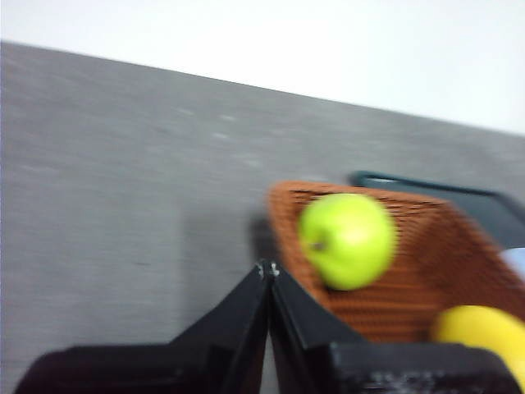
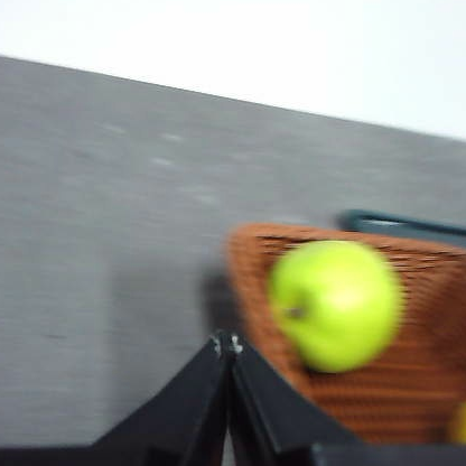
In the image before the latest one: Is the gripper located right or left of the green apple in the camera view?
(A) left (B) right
A
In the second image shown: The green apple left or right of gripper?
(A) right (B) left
A
